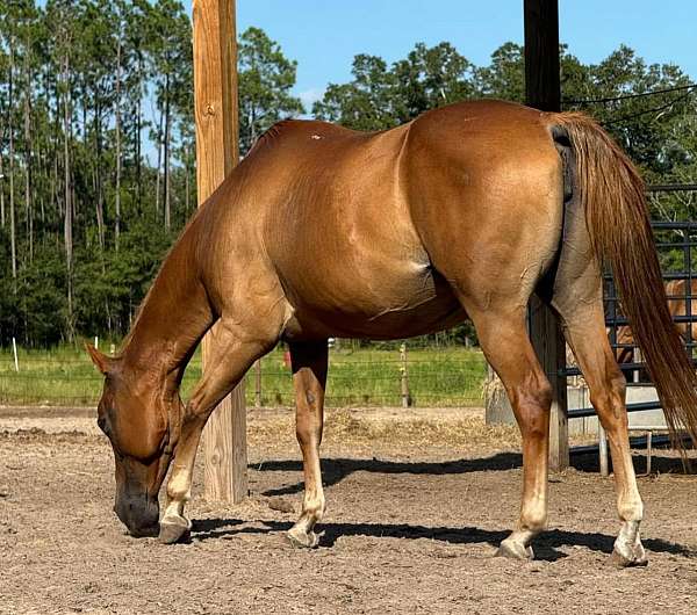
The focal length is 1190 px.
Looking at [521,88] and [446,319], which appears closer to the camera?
[446,319]

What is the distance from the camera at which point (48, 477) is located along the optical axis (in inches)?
345

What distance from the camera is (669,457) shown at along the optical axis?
9.93m

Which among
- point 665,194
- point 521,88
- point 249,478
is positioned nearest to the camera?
point 249,478

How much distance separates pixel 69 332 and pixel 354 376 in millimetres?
21652

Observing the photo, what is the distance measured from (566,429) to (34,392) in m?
12.4

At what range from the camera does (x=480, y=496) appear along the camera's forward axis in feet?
25.8

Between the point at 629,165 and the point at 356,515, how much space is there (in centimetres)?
289

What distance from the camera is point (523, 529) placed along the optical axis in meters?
4.97

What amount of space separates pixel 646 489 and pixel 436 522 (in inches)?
86.6

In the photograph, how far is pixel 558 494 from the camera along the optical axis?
798 centimetres

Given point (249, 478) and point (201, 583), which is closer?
point (201, 583)

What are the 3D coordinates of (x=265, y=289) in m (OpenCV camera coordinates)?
(-0.39, -0.08, 5.58)

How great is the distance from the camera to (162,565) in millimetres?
5191

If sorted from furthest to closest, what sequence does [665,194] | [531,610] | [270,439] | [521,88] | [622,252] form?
[521,88]
[665,194]
[270,439]
[622,252]
[531,610]

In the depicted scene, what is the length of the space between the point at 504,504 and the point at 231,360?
2.63 m

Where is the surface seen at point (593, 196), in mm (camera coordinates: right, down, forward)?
(1016, -461, 4930)

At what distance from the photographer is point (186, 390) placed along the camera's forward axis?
20.1 metres

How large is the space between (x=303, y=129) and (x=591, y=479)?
13.3 ft

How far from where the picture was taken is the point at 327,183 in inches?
210

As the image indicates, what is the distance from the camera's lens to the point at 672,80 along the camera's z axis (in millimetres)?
57031

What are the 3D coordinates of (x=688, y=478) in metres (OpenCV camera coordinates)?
(2.49, 1.26, 8.70)

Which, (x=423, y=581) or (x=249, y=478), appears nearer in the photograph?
(x=423, y=581)
